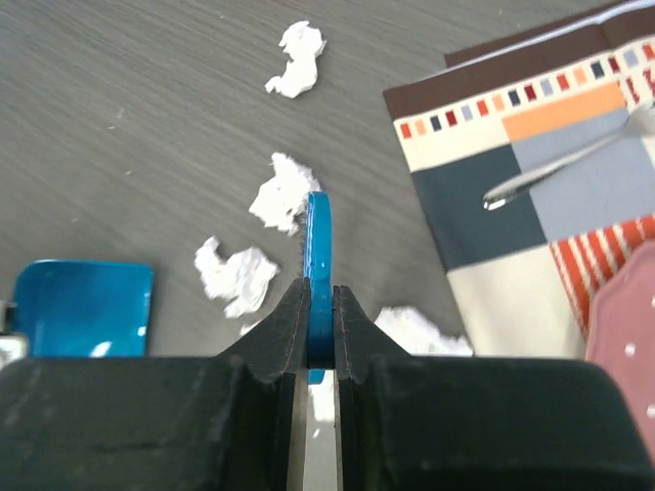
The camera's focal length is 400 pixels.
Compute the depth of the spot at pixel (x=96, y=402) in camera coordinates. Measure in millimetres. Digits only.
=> 32
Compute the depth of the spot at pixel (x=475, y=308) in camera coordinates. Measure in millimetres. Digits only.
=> 322
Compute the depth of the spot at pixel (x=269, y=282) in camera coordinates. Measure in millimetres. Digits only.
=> 356
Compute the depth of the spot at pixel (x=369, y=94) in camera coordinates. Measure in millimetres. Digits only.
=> 369
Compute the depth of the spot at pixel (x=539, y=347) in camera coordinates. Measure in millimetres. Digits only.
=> 310
